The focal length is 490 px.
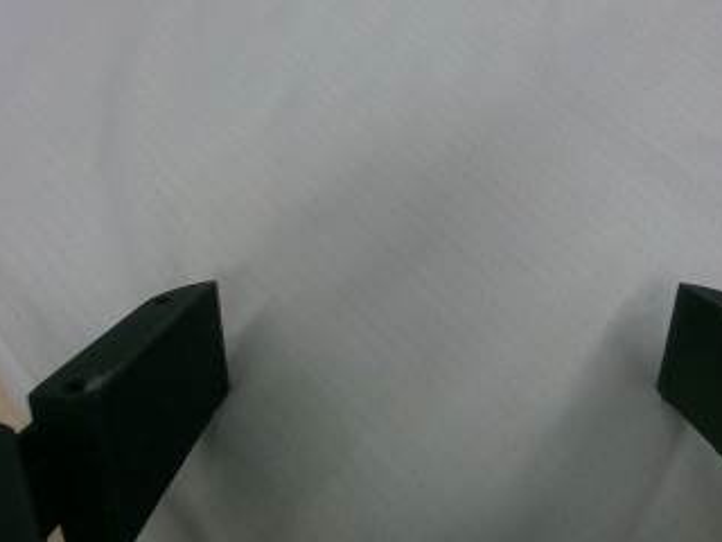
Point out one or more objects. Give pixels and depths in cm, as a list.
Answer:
- white fabric [441,224]: 13.1 cm

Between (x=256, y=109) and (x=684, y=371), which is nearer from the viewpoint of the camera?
(x=684, y=371)

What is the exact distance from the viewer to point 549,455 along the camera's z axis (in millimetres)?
112

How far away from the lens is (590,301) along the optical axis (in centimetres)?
12.1

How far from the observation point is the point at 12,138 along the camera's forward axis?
0.146m

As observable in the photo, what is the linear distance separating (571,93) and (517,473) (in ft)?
0.347

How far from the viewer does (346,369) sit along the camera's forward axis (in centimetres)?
12.2

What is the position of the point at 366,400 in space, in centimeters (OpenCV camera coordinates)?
(0.2, 3.2, 11.9)

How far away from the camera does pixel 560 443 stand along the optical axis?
113mm

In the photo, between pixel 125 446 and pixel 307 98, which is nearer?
pixel 125 446

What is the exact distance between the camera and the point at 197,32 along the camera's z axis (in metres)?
0.152

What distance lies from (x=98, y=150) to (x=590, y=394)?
14.8 centimetres

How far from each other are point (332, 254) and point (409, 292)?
2.3 cm

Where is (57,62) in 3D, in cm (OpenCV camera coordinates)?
(-9.0, -6.2, 15.3)

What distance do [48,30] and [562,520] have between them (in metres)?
0.197

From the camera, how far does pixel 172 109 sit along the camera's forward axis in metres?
0.146

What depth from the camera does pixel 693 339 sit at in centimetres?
8.3
